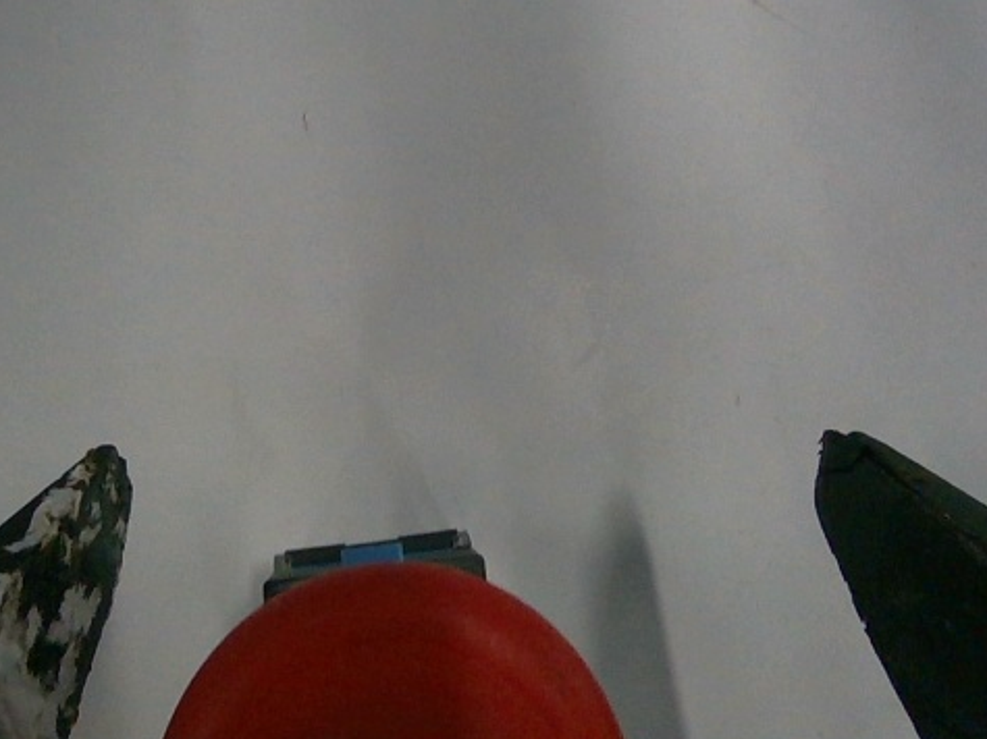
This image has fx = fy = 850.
Laterally, the red button lies away from the gripper tips by 1.0 centimeters left.
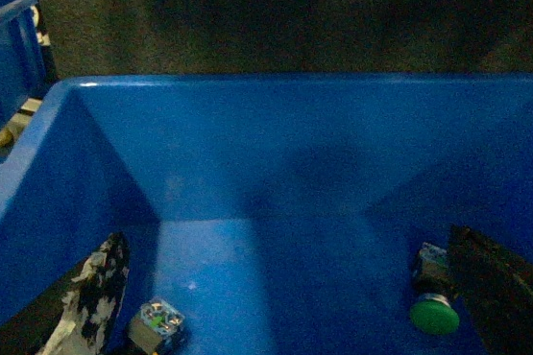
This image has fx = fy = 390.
Laterally, the blue bin at pixel x=259, y=88 lies away from the gripper tips by 0.7 centimeters left.
